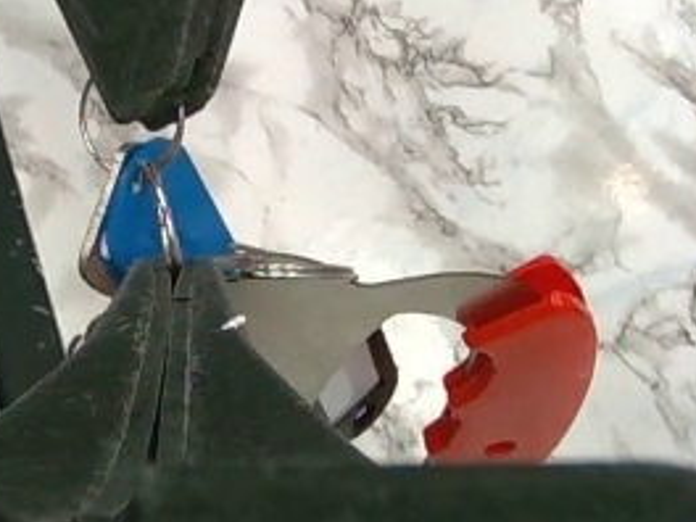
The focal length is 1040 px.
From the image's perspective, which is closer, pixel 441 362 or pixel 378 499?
pixel 378 499

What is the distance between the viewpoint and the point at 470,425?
0.727 ft

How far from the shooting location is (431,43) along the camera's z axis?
19.84 inches

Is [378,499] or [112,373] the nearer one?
[378,499]

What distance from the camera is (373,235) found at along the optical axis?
45.3cm

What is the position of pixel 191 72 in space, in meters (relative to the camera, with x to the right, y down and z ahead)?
(-0.022, -0.027, 0.144)

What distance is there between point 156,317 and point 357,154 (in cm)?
36.2

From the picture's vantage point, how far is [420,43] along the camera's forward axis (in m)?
0.505

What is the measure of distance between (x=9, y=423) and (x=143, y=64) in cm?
6.8

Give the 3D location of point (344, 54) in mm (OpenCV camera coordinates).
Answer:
(-2, -102, 508)

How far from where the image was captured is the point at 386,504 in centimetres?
3.5

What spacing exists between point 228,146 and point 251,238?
0.054m

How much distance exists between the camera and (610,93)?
1.560 feet

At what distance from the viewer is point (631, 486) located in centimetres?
3.6

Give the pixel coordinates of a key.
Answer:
(154, 214)

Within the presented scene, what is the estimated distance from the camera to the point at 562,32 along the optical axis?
1.631 ft

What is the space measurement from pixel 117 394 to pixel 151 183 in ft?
0.197
